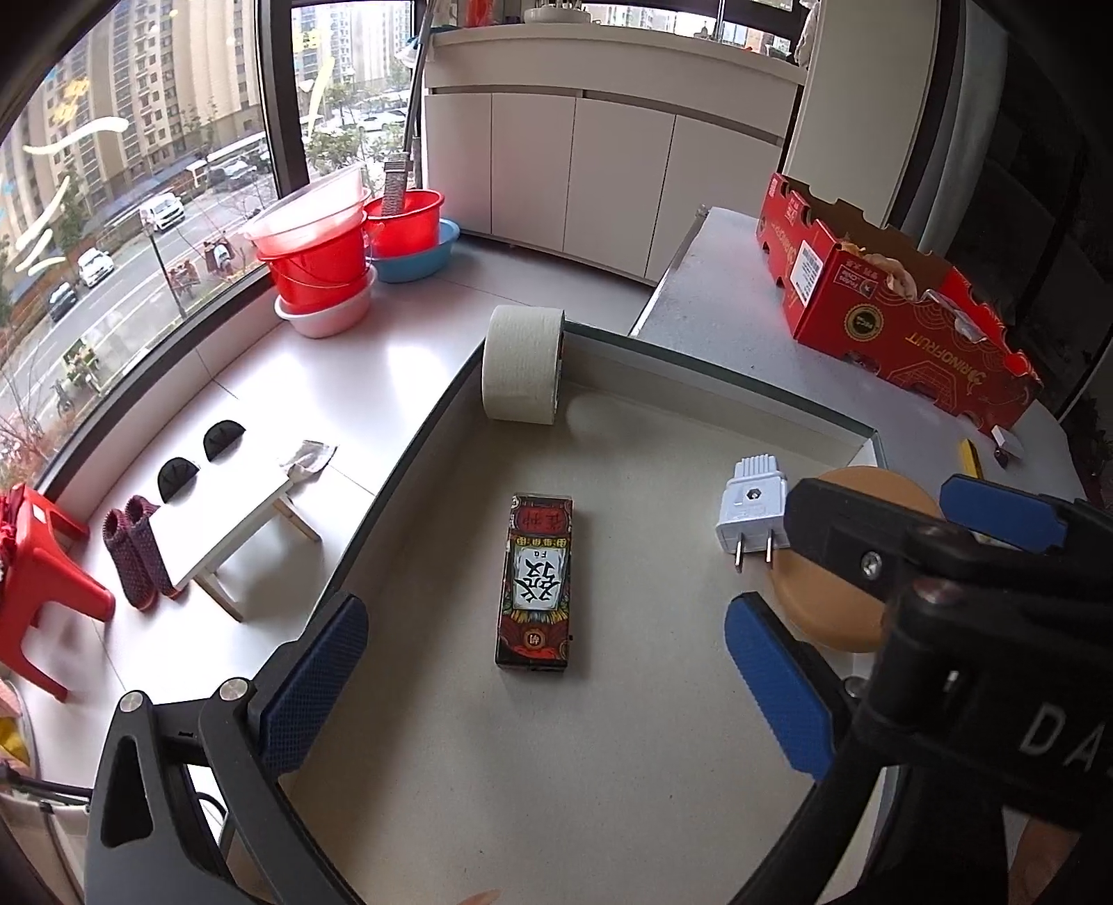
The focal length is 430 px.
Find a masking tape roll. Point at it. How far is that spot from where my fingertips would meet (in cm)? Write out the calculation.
Where the fingertips would meet: pixel (545, 587), depth: about 13.1 cm
Masking tape roll: pixel (522, 373), depth: about 16.3 cm
Forward = object depth - fingertip depth = 16.3 - 13.1 = 3.2 cm
Right of the fingertips: about -0.9 cm
Down from the fingertips: about -7.4 cm
Total distance = sqrt(forward^2 + right^2 + down^2) = sqrt(3.2^2 + (-0.9)^2 + (-7.4)^2) = 8.1 cm
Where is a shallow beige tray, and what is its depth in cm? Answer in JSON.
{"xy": [696, 363], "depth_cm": 19.0}
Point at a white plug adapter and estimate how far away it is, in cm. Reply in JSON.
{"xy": [755, 509], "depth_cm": 15.2}
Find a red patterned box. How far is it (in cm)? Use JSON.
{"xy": [538, 582], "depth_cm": 14.4}
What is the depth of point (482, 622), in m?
0.145
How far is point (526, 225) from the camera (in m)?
1.253
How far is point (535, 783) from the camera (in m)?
0.113
